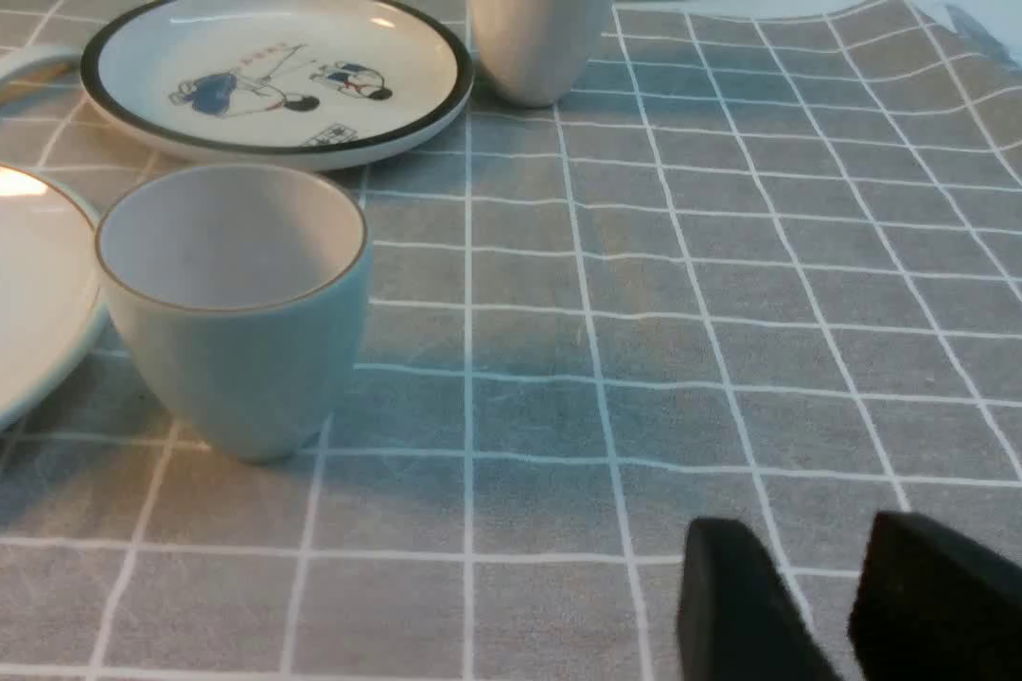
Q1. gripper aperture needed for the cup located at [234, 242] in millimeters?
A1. 66 mm.

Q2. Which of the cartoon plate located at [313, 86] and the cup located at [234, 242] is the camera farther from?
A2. The cartoon plate.

